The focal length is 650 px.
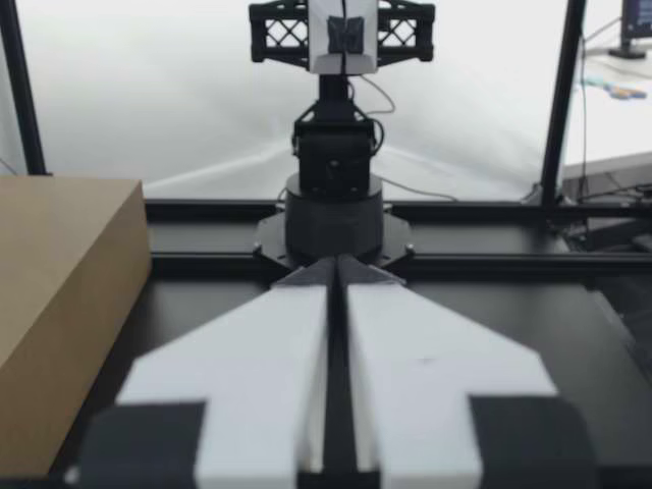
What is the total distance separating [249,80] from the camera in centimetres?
94.5

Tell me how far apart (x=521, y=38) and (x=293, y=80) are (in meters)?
0.327

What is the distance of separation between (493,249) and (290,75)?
39.0 cm

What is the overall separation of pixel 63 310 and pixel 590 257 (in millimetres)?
592

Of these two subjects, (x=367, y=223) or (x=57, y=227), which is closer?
(x=57, y=227)

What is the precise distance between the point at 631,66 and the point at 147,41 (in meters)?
1.306

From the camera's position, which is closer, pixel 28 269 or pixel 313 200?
pixel 28 269

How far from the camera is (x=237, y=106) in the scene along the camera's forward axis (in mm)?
959

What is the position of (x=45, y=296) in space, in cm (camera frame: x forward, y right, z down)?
(50.8, -23.6, 4.4)

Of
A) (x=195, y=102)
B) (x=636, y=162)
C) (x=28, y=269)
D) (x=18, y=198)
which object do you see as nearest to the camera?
(x=28, y=269)

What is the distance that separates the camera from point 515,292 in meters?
0.747

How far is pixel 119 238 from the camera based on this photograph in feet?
2.176

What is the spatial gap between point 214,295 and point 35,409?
27.4 cm

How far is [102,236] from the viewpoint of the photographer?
0.613 metres

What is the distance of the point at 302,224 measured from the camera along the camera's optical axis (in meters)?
0.762

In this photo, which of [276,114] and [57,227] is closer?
[57,227]

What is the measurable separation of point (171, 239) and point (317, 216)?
0.737 ft

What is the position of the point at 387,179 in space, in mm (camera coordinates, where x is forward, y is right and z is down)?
(1015, 65, -95)

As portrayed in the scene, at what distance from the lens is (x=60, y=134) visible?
35.68 inches

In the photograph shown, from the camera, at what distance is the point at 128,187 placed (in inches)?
27.75

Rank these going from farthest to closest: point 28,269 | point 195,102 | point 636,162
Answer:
point 636,162
point 195,102
point 28,269

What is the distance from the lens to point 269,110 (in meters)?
0.975

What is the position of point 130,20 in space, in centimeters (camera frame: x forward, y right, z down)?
(86.4, -28.6, -29.3)
